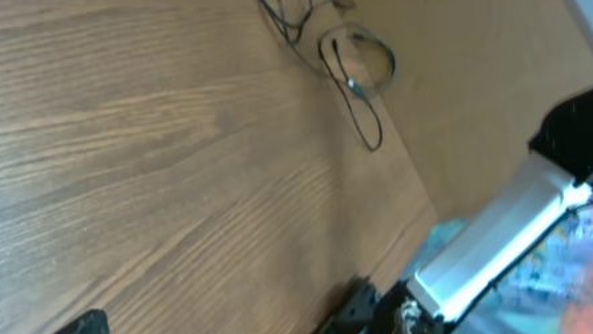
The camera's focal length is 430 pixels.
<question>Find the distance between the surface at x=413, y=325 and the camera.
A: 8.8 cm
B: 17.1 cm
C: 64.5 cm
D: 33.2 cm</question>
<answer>A</answer>
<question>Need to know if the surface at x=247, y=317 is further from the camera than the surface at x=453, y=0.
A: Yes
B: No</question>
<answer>B</answer>
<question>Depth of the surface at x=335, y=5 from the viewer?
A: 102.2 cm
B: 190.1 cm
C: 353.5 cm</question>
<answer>A</answer>
